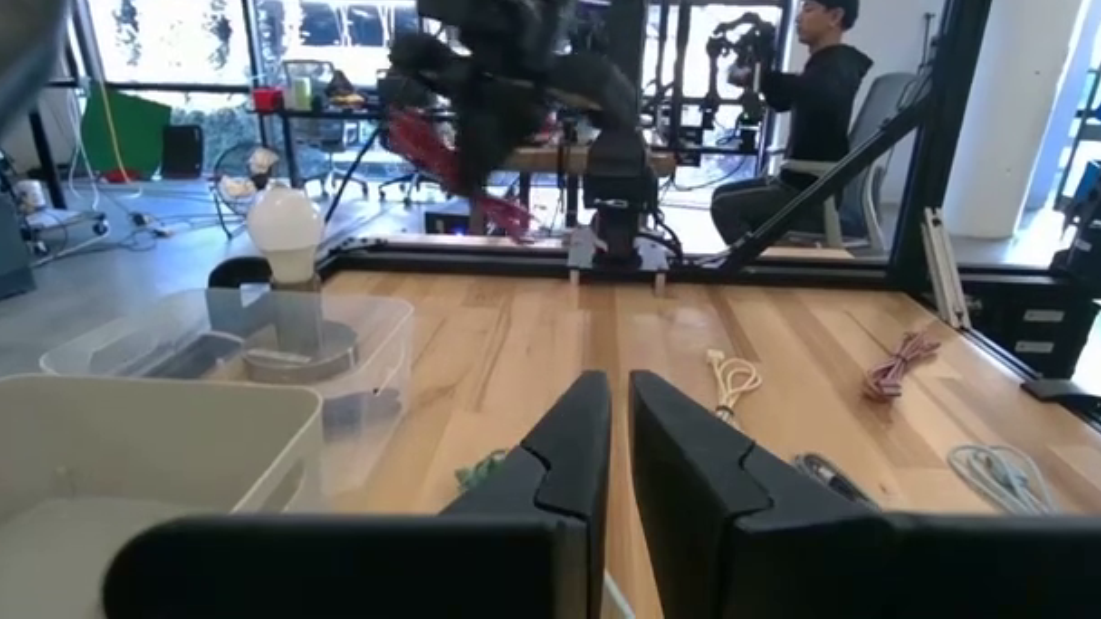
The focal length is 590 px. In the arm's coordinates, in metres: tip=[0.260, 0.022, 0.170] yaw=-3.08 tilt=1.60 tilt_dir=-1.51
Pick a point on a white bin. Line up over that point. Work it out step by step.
White bin: at (118, 455)
Spot straight below the gripper: below the image
Error right in the image ≈ -0.261 m
Error up in the image ≈ 0.176 m
Image right, in the arm's axes = (cos(yaw), sin(yaw)) = (cos(-3.08), sin(-3.08)) = (-0.998, -0.062)
Image up, in the arm's axes = (-sin(yaw), cos(yaw)) = (0.062, -0.998)
Move = error right * image right + error up * image up = -0.261 * (-0.998, -0.062) + 0.176 * (0.062, -0.998) = (0.271, -0.159) m
Goal = tip + move = (0.260, 0.022) + (0.271, -0.159) = (0.531, -0.137) m
Distance to move = sqrt(0.271^2 + (-0.159)^2) = 0.314 m
Lined up before moving (within 0.02 m)? 0.314 >= 0.02, so no
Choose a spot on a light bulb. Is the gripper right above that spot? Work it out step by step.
Light bulb: at (283, 219)
Spot straight below the gripper: below the image
Error right in the image ≈ -0.240 m
Error up in the image ≈ 0.363 m
Image right, in the arm's axes = (cos(yaw), sin(yaw)) = (cos(-3.08), sin(-3.08)) = (-0.998, -0.062)
Image up, in the arm's axes = (-sin(yaw), cos(yaw)) = (0.062, -0.998)
Move = error right * image right + error up * image up = -0.240 * (-0.998, -0.062) + 0.363 * (0.062, -0.998) = (0.262, -0.347) m
Goal = tip + move = (0.260, 0.022) + (0.262, -0.347) = (0.522, -0.325) m
Distance to move = sqrt(0.262^2 + (-0.347)^2) = 0.435 m
Lined up (within 0.02 m)? 0.435 >= 0.02, so no
